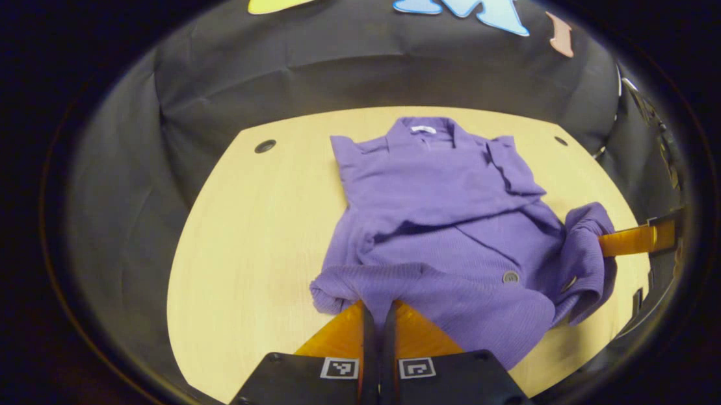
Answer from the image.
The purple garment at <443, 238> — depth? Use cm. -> 25.2
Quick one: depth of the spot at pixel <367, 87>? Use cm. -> 51.2
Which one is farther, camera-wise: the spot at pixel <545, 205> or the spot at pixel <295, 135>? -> spot at pixel <295, 135>
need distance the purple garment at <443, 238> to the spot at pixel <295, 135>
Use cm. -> 44.6
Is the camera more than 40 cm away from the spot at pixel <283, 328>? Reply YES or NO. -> NO
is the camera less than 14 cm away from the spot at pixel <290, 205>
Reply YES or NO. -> NO
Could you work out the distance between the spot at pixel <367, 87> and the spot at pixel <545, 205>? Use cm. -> 54.5
